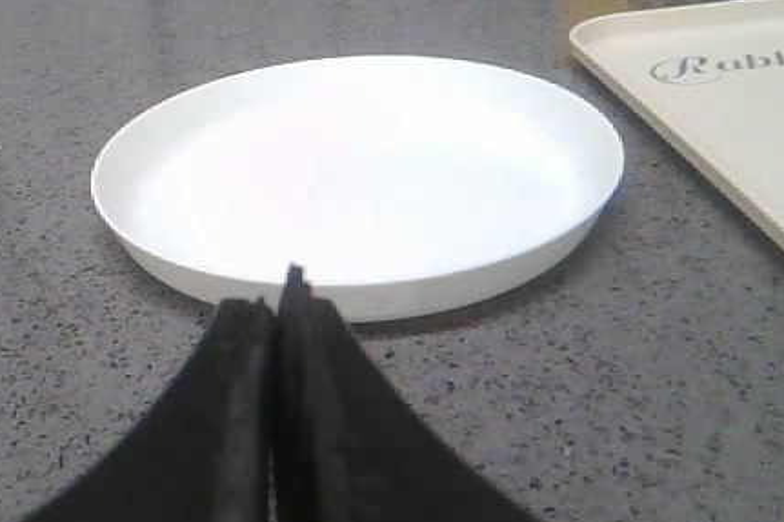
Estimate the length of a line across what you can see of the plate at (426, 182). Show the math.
True size ≈ 17.2 cm
Edges: (91, 188), (613, 188)
Size in the image = 613 − 91 = 522 px
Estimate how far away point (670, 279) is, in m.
0.265
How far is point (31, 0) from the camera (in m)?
0.650
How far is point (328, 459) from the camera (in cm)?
8.0
